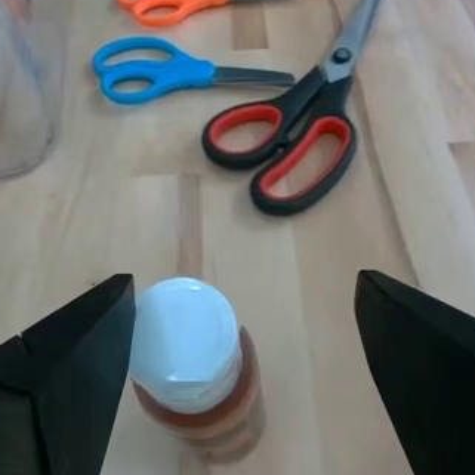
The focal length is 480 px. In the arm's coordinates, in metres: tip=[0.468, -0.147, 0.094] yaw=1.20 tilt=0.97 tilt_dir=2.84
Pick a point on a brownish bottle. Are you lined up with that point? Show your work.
Brownish bottle: pixel (191, 361)
Going straight down, the gripper lands at: (261, 410)
Gap right in the picture ≈ -0.016 m
Gap up in the picture ≈ -0.012 m (as if seen from straight overhead; perspective puts the point's pixel above the landing spot)
Picture right, in the arm's axes = (cos(yaw), sin(yaw)) = (cos(1.20), sin(1.20)) = (0.362, 0.932)
Picture up, in the arm's axes = (-sin(yaw), cos(yaw)) = (-0.932, 0.362)
Move = gap right × picture right + gap up × picture up = -0.016 × (0.362, 0.932) + (-0.012) × (-0.932, 0.362) = (0.005, -0.019) m
Target = tip + move = (0.468, -0.147) + (0.005, -0.019) = (0.473, -0.166) m
Length of the move = √(0.005² + (-0.019)²) = 0.01965 m
Lined up (within 0.02 m)? 0.01965 < 0.02, so yes
